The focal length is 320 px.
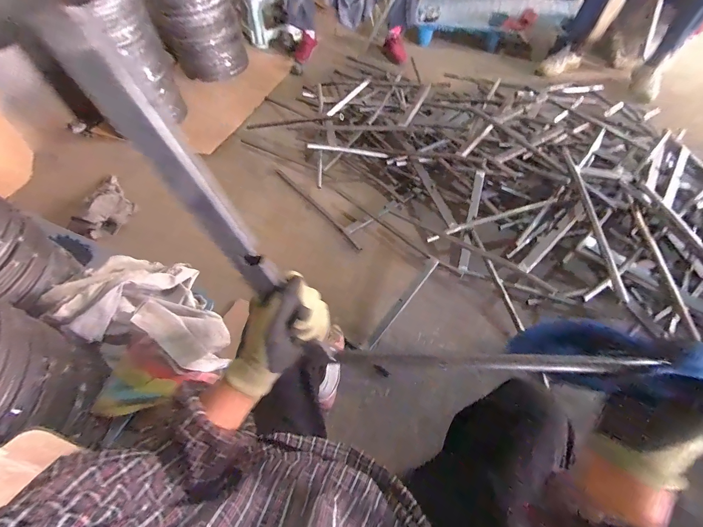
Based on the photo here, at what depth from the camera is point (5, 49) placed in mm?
1437

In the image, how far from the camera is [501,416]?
511 millimetres

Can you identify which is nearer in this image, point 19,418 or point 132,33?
point 19,418

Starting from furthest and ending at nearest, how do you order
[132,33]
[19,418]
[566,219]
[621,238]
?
1. [132,33]
2. [621,238]
3. [566,219]
4. [19,418]

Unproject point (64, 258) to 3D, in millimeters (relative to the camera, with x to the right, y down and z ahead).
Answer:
(-926, -17, 1038)

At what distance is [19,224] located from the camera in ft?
2.768

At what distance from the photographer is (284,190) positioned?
58.33 inches

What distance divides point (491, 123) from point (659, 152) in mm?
548

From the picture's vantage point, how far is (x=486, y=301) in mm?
1072

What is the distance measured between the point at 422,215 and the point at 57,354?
1.202 meters

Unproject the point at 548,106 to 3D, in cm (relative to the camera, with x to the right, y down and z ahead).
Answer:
(96.0, -76.9, 157.1)

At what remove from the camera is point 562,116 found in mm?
1444

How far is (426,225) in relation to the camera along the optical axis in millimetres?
1324

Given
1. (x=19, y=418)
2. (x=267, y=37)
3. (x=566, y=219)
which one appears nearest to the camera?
(x=19, y=418)

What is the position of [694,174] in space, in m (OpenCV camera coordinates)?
(1.373, -0.358, 1.288)

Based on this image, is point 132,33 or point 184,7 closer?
point 132,33

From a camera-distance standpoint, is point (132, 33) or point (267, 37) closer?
point (132, 33)

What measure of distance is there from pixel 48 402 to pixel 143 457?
53.9 cm

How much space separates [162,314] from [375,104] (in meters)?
1.249

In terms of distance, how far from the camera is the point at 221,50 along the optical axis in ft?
6.177

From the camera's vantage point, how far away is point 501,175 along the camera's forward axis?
47.27 inches

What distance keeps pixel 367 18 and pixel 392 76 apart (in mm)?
700

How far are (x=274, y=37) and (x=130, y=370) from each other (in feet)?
7.296
